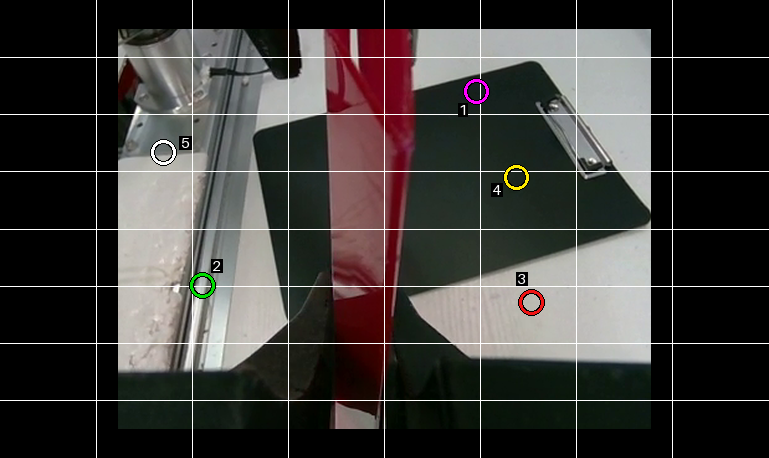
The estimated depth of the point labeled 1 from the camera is 19.6 in.
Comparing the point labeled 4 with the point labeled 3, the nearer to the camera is the point labeled 3.
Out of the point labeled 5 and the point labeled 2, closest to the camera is the point labeled 2.
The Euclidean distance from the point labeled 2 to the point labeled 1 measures 12.7 in.
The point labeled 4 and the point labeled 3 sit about 4.7 in from each other.
